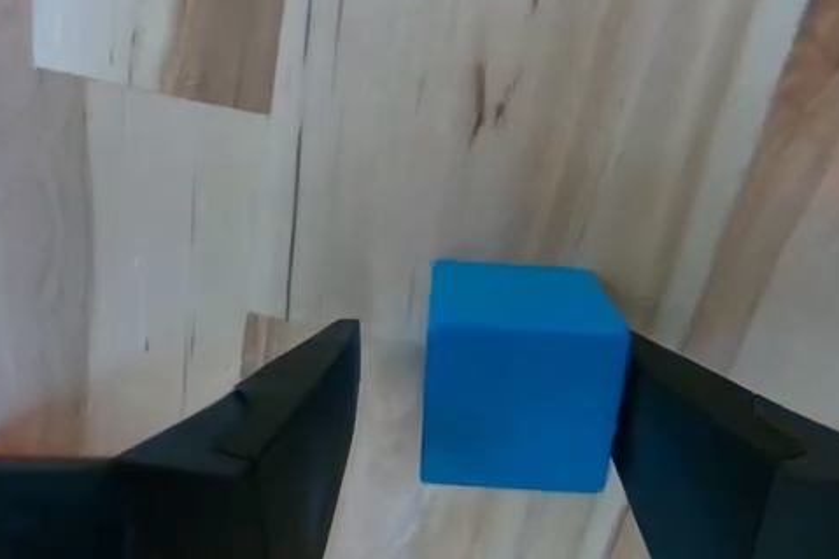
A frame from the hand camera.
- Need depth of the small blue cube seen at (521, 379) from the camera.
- 88 millimetres.
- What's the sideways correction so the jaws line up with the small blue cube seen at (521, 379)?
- Right: 4 millimetres.
